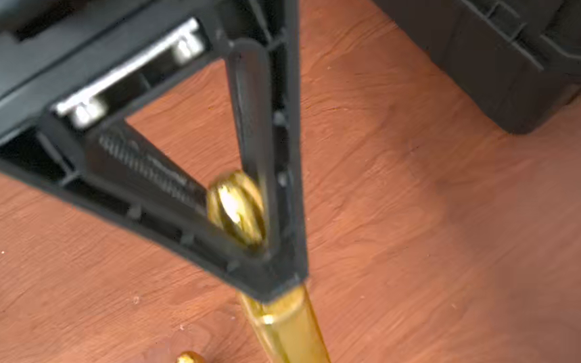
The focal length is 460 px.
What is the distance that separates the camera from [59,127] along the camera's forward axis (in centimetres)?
8.5

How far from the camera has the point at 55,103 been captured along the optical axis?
0.081 meters

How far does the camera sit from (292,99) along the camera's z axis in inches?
3.96

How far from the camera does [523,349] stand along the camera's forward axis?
1.164 ft

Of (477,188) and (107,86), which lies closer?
(107,86)

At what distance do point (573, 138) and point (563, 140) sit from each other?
1.0cm

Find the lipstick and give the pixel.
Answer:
[293,353]

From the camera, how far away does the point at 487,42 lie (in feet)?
1.278

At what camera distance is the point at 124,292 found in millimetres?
372

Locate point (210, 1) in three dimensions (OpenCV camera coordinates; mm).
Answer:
(-15, -30, 82)

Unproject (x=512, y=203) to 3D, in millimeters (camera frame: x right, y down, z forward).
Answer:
(190, 18, 409)

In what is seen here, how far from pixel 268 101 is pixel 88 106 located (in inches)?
1.49

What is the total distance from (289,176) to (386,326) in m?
0.279

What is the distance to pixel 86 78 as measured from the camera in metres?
0.080

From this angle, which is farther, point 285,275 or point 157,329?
point 157,329

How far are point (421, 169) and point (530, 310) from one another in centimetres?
13.7

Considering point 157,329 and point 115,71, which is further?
point 157,329

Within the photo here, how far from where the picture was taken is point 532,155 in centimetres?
42.9
